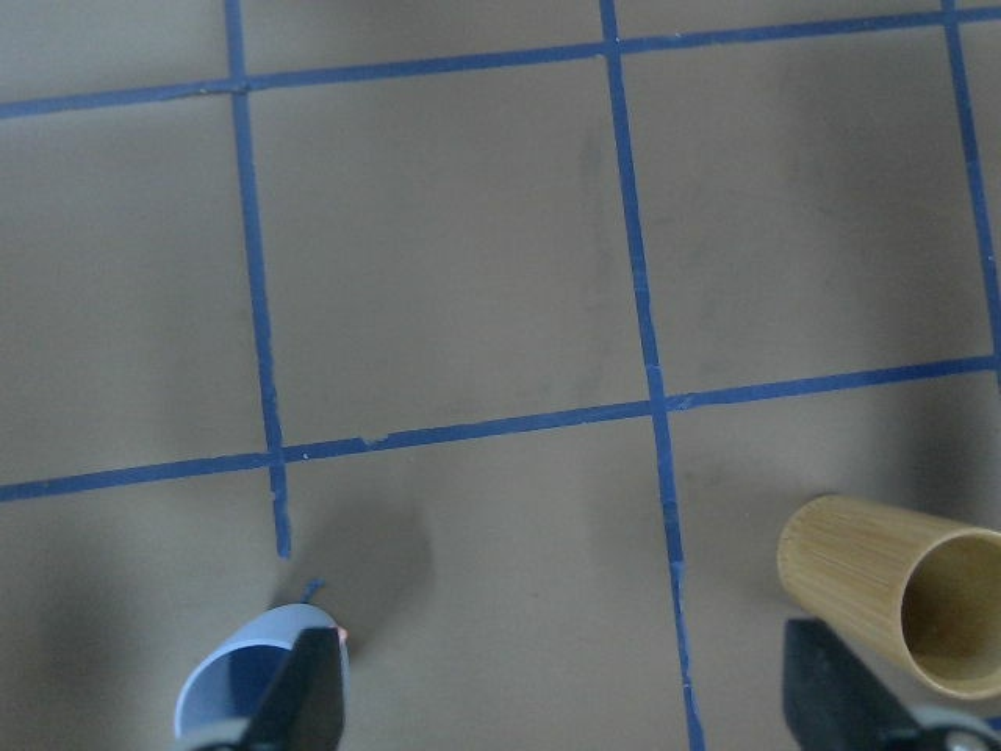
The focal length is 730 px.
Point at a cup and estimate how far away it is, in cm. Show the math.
Position in the image: (901, 579)
Edge pixels: (880, 653), (915, 512)
Span in the image = sqrt((915 - 880)^2 + (653 - 512)^2) = 145 px
True span: about 7.5 cm
Distance = focal length * true span / span in the image = 730 * 7.5 / 145 = 37.8 cm
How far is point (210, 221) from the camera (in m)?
0.458
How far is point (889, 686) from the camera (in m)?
0.474
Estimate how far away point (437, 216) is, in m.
0.467
